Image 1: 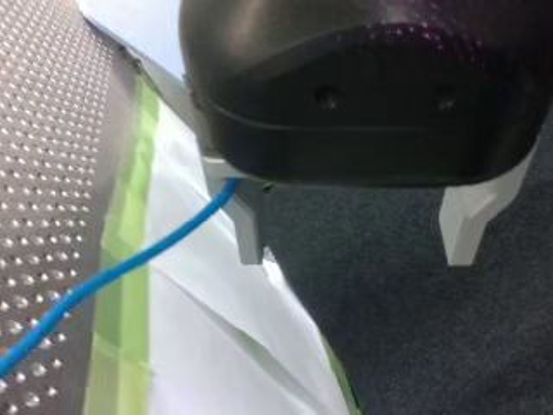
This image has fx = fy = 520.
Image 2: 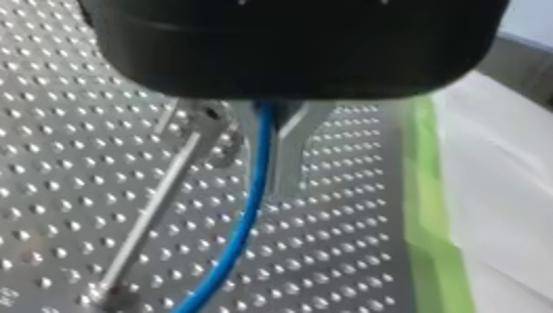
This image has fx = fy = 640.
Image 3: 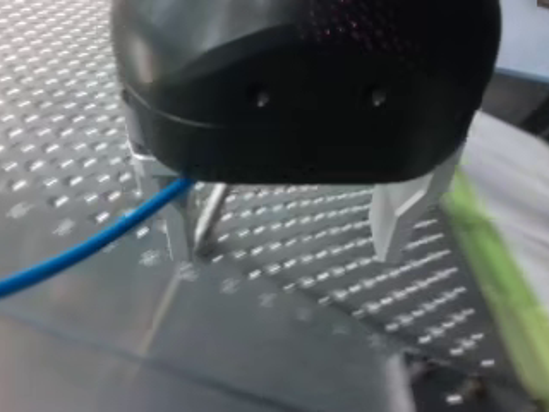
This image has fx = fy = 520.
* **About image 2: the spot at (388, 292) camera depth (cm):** 42.6
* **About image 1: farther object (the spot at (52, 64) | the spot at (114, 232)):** spot at (52, 64)
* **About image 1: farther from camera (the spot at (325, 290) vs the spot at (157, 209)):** spot at (325, 290)
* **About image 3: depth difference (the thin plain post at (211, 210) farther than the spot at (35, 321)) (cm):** 6.5
